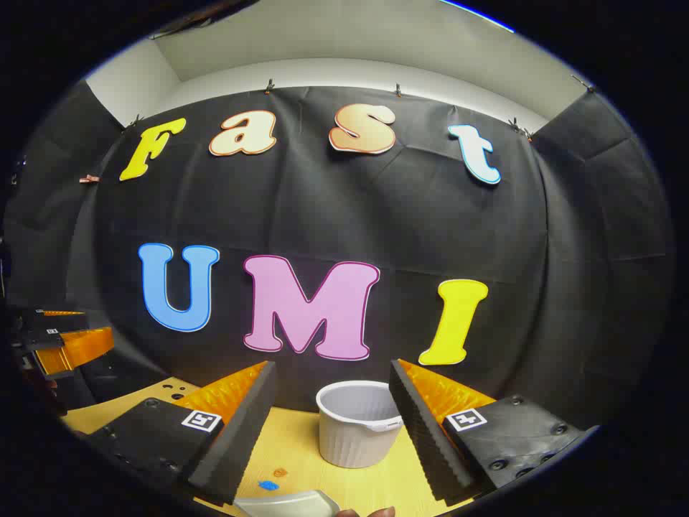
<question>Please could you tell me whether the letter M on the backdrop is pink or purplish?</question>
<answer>Yes, it is.</answer>
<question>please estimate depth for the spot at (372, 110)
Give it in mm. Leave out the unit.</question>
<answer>575</answer>
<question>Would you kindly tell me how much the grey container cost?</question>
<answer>I'm afraid the photo doesn't show what it cost.</answer>
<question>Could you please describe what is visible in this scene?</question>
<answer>A wide-angle view shows a gripper with black and orange jaws over a light wooden table, with a grey ribbed container between them. Behind the table hangs a dark cloth with large colourful letters spelling "Fast UMI". Part of another black and orange device can be seen at the left.</answer>
